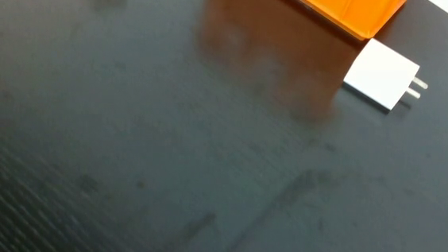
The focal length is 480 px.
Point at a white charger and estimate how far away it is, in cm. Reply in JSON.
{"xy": [380, 75], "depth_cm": 43.8}
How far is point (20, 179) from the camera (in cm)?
31.1
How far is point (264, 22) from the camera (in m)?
0.476
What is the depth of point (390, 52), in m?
0.450
